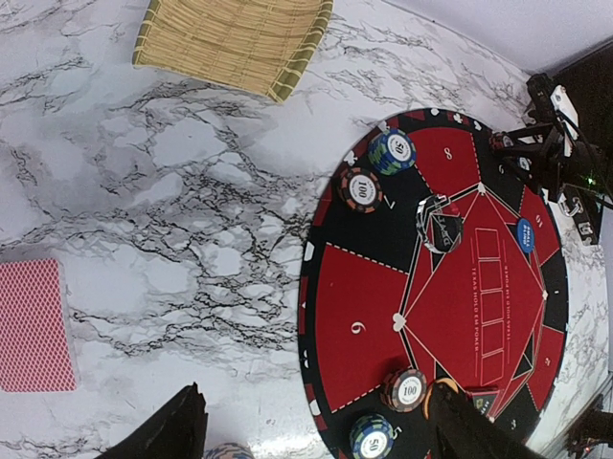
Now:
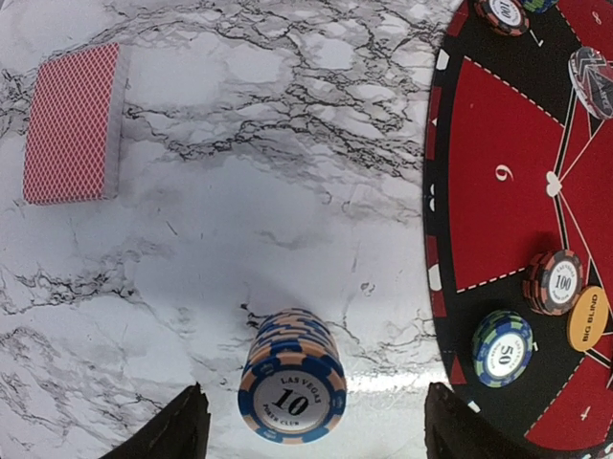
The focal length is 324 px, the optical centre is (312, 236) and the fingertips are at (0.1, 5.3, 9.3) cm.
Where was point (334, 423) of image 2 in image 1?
out of view
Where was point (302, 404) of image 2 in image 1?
out of view
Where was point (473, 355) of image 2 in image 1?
[351, 448]
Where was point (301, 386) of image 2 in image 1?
out of view
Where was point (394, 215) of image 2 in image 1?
[281, 375]
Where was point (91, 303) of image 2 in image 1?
out of view
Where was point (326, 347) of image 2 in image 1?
out of view
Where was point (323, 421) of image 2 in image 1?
out of view
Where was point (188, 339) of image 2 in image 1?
out of view
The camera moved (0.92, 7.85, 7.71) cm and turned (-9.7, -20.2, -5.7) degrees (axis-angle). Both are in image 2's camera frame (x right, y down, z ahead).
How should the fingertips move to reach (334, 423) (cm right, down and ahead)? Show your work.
Same point in image 1: out of view, so can't triangulate
Estimated depth ≈ 10.8 cm
Right of the camera ≈ 0.8 cm
Down from the camera ≈ 7.1 cm
From the fingertips = (right, down, depth) - fingertips = (0.8, 7.1, 10.8) - (0.1, 5.3, 9.3) = (0.7, 1.8, 1.5) cm
Would the fingertips close on that exact spot? no
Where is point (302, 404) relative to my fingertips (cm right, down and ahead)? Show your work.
Same point in image 1: out of view, so can't triangulate
Estimated depth ≈ 10.7 cm
Right of the camera ≈ -0.4 cm
Down from the camera ≈ 6.1 cm
From the fingertips = (right, down, depth) - fingertips = (-0.4, 6.1, 10.7) - (0.1, 5.3, 9.3) = (-0.5, 0.8, 1.4) cm
Would the fingertips close on that exact spot? maybe
